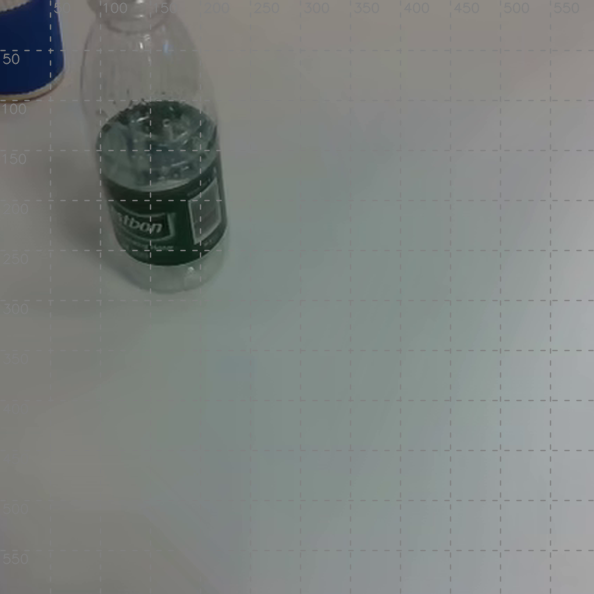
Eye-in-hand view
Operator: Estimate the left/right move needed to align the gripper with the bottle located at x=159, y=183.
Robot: 2.9 inches to the left
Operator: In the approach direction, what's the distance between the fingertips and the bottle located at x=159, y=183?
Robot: approximately 11.0 inches
